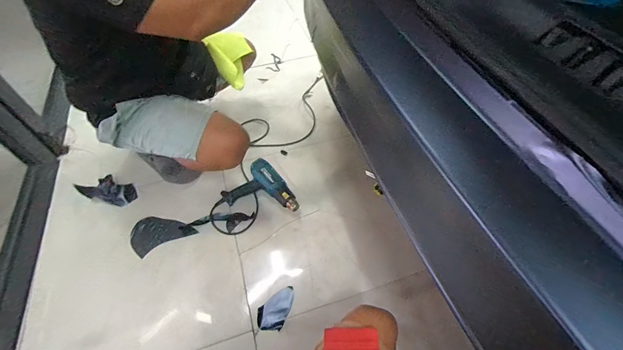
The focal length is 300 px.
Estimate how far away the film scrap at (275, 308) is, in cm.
87.2
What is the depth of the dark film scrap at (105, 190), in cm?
108.5
